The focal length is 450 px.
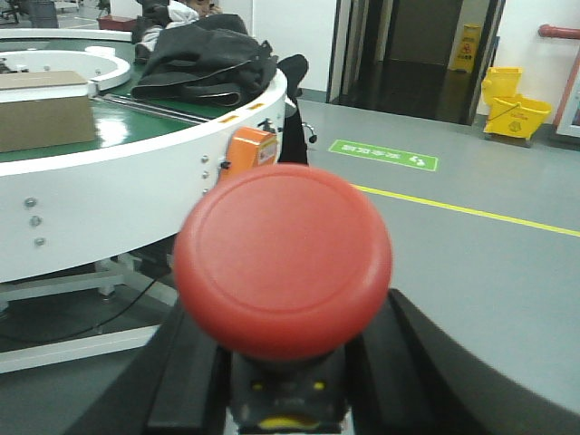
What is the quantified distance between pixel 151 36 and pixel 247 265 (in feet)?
6.63

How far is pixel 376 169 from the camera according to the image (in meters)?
3.02

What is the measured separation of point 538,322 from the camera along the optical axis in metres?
1.75

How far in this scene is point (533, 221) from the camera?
2503 millimetres

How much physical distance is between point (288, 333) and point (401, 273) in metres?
1.99

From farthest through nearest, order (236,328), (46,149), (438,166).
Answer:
(438,166)
(46,149)
(236,328)

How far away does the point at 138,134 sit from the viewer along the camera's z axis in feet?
3.77

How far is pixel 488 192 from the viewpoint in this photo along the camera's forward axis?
2807mm

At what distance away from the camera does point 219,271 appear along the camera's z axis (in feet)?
0.24

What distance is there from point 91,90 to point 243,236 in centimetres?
148.6

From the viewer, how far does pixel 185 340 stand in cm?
9.3

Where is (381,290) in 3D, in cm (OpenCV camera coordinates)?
(1.6, 1.5, 7.7)

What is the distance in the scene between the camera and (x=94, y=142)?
107.6 centimetres

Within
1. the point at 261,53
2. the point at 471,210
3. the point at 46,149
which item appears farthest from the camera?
the point at 471,210

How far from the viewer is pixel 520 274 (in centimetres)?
204.0

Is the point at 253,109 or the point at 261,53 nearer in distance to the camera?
the point at 253,109

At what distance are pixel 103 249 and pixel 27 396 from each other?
0.68 m

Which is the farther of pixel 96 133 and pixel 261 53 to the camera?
pixel 261 53

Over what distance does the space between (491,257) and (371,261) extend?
228.3cm

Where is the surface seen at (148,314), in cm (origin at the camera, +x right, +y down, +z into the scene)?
(-48.8, 38.6, 156.6)

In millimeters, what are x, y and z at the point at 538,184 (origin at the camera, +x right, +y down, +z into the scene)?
(1643, -123, 2971)

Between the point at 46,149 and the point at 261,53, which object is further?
the point at 261,53
